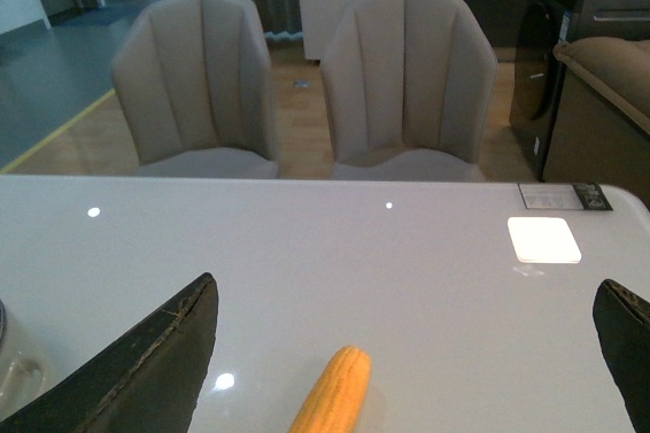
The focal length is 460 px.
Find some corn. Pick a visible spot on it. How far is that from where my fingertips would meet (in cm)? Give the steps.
Where the fingertips would meet: pixel (403, 293), depth ≈ 10.0 cm
Corn: pixel (326, 406), depth ≈ 38.7 cm
Forward = object depth − fingertip depth = 38.7 − 10.0 = 28.7 cm
Right of the fingertips ≈ -4.3 cm
Down from the fingertips ≈ 16.1 cm
Straight-line distance = √(forward² + right² + down²) = √(28.7² + (-4.3)² + 16.1²) = 33.2 cm
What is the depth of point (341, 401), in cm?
39.4
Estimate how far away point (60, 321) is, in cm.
54.3
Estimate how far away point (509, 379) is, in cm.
47.1
